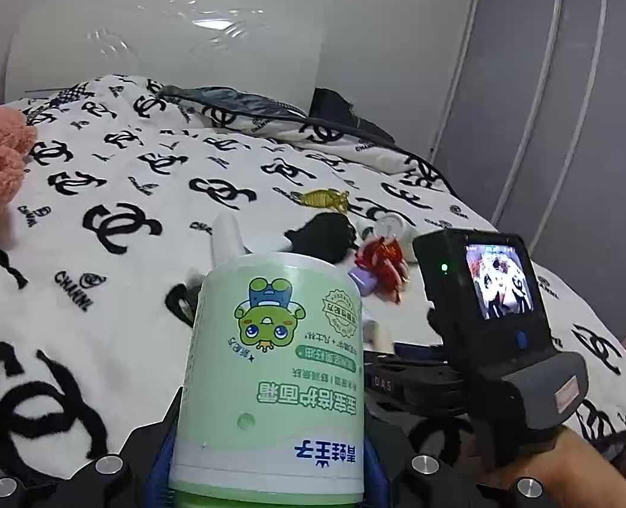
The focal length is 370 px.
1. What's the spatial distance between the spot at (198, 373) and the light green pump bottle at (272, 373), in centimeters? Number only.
1.8
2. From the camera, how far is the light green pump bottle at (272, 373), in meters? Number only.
0.074
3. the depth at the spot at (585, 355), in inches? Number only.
15.4
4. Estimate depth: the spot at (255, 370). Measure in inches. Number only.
2.9
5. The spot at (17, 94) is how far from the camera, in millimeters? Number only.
1390
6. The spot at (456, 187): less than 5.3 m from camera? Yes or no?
Yes.
